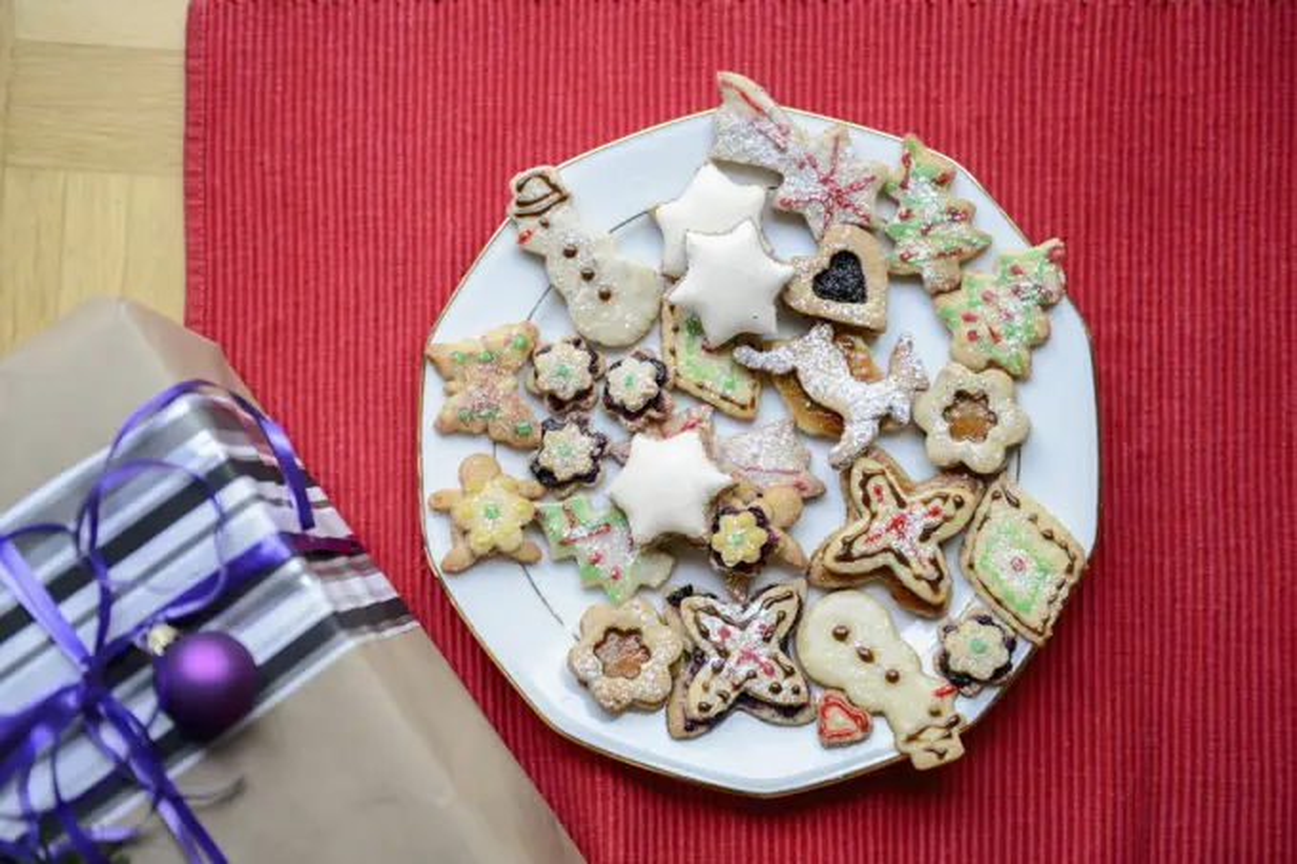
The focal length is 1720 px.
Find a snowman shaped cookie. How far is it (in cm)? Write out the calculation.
Pixel: (582, 262)
Edges: (517, 176), (641, 336)
Apparent size = √((641 − 517)² + (336 − 176)²) = 202 px
True size ≈ 7.8 cm
Distance = focal length × true size ÷ apparent size = 1720 × 7.8 ÷ 202 = 66.4 cm
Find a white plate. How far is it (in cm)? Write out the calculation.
Pixel: (557, 592)
Edges: (483, 643), (1027, 243)
Apparent size = √((1027 − 483)² + (643 − 243)²) = 675 px
True size ≈ 26.1 cm
Distance = focal length × true size ÷ apparent size = 1720 × 26.1 ÷ 675 = 66.5 cm
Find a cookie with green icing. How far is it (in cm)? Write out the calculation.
Pixel: (1021, 559)
Edges: (994, 483), (1048, 637)
Apparent size = √((1048 − 994)² + (637 − 483)²) = 163 px
True size ≈ 6.2 cm
Distance = focal length × true size ÷ apparent size = 1720 × 6.2 ÷ 163 = 65.4 cm
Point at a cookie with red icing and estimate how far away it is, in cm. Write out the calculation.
Pixel: (897, 533)
Edges: (845, 586), (952, 473)
Apparent size = √((952 − 845)² + (586 − 473)²) = 156 px
True size ≈ 5.9 cm
Distance = focal length × true size ÷ apparent size = 1720 × 5.9 ÷ 156 = 65.1 cm
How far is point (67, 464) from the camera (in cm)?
59.6
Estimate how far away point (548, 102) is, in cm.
70.2
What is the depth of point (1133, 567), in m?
0.69
